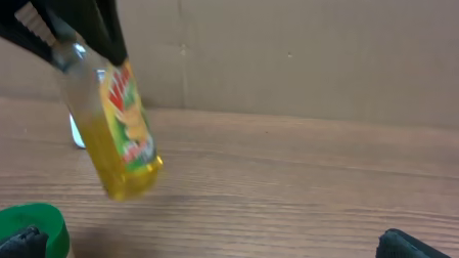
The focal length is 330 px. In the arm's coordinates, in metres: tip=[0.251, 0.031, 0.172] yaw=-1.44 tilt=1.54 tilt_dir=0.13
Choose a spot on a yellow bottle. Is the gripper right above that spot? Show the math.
Yellow bottle: at (113, 149)
Where the gripper would land: below the image
Error right in the image: about -0.081 m
Error up in the image: about 0.146 m
Image right, in the arm's axes = (cos(yaw), sin(yaw)) = (cos(-1.44), sin(-1.44)) = (0.130, -0.991)
Image up, in the arm's axes = (-sin(yaw), cos(yaw)) = (0.991, 0.130)
Move = error right * image right + error up * image up = -0.081 * (0.130, -0.991) + 0.146 * (0.991, 0.130) = (0.134, 0.099) m
Target = tip + move = (0.251, 0.031) + (0.134, 0.099) = (0.385, 0.130) m
Length of the move = sqrt(0.134^2 + 0.099^2) = 0.167 m
Lined up (within 0.02 m)? 0.167 >= 0.02, so no
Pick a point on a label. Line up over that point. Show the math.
Label: at (130, 117)
Where the gripper would land: below the image
Error right in the image: about -0.069 m
Error up in the image: about 0.157 m
Image right, in the arm's axes = (cos(yaw), sin(yaw)) = (cos(-1.44), sin(-1.44)) = (0.130, -0.991)
Image up, in the arm's axes = (-sin(yaw), cos(yaw)) = (0.991, 0.130)
Move = error right * image right + error up * image up = -0.069 * (0.130, -0.991) + 0.157 * (0.991, 0.130) = (0.147, 0.089) m
Target = tip + move = (0.251, 0.031) + (0.147, 0.089) = (0.398, 0.120) m
Length of the move = sqrt(0.147^2 + 0.089^2) = 0.172 m
Already lined up (within 0.02 m)? 0.172 >= 0.02, so no
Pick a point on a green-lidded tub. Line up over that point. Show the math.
Green-lidded tub: at (35, 215)
Where the gripper would land: below the image
Error right in the image: about -0.144 m
Error up in the image: about 0.127 m
Image right, in the arm's axes = (cos(yaw), sin(yaw)) = (cos(-1.44), sin(-1.44)) = (0.130, -0.991)
Image up, in the arm's axes = (-sin(yaw), cos(yaw)) = (0.991, 0.130)
Move = error right * image right + error up * image up = -0.144 * (0.130, -0.991) + 0.127 * (0.991, 0.130) = (0.107, 0.159) m
Target = tip + move = (0.251, 0.031) + (0.107, 0.159) = (0.358, 0.190) m
Length of the move = sqrt(0.107^2 + 0.159^2) = 0.192 m
Already lined up (within 0.02 m)? 0.192 >= 0.02, so no
